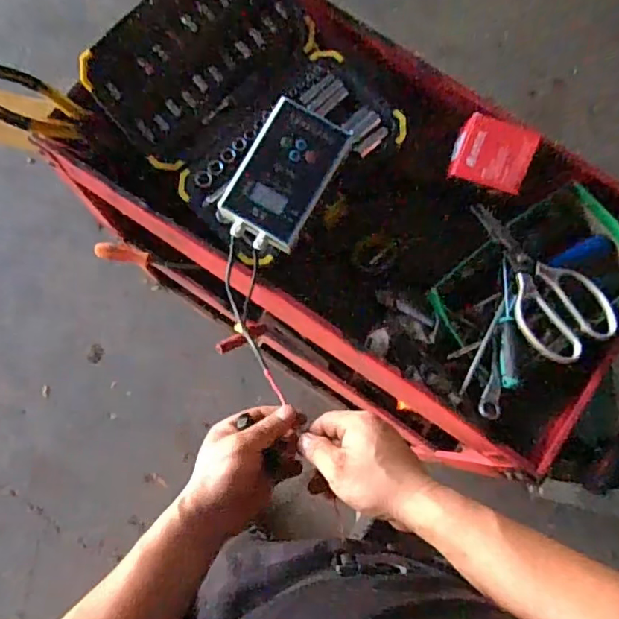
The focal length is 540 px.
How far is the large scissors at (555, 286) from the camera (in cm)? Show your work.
Edges: (475, 205), (579, 360)
Physical size across the view: about 20.9 cm
Size in the image = sqrt((579 - 475)^2 + (360 - 205)^2) = 187 px
Depth = focal length * physical size / size in the image = 540 * 20.9 / 187 = 60.4 cm
